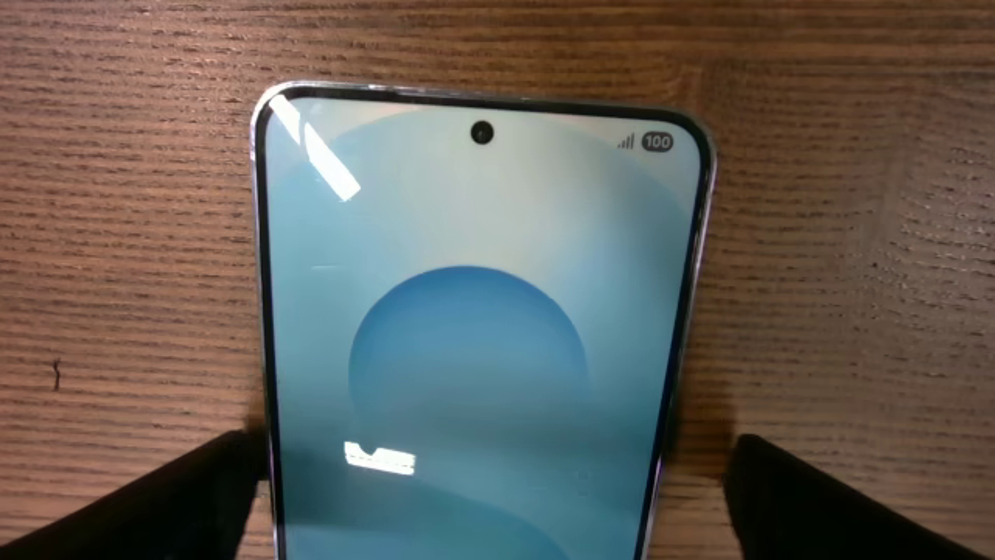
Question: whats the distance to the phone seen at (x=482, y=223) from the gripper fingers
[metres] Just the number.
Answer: 0.045

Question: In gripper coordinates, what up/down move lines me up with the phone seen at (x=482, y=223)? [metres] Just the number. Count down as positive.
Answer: -0.044

